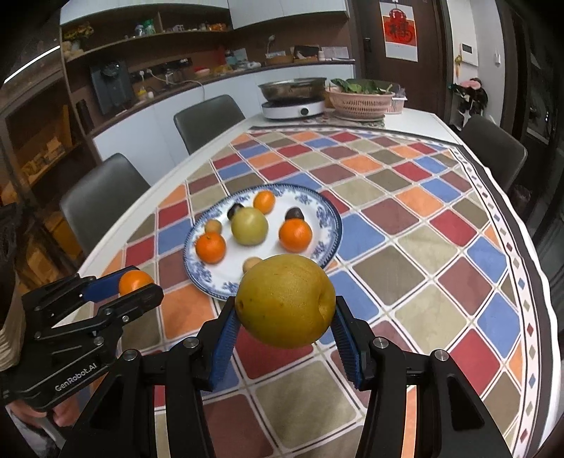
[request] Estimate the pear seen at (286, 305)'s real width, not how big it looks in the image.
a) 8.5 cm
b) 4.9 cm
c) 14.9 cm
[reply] b)
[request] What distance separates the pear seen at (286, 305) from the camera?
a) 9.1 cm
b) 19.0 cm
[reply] a)
